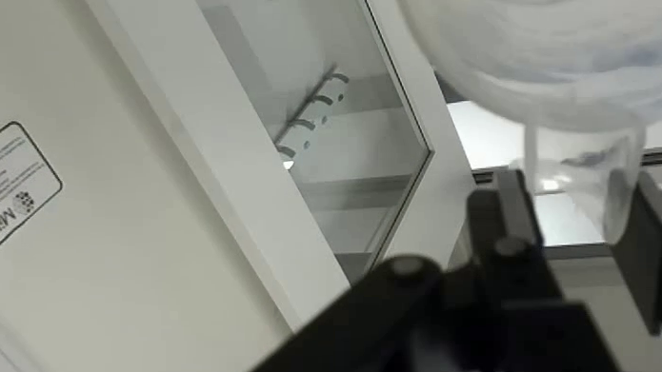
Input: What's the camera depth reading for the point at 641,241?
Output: I'd say 13.5 centimeters.
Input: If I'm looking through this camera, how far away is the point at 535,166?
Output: Approximately 16.0 centimeters.
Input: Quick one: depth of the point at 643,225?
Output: It's about 13.4 centimeters away.
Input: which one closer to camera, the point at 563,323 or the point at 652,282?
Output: The closer one is the point at 563,323.
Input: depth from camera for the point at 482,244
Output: It's about 13.2 centimeters away.
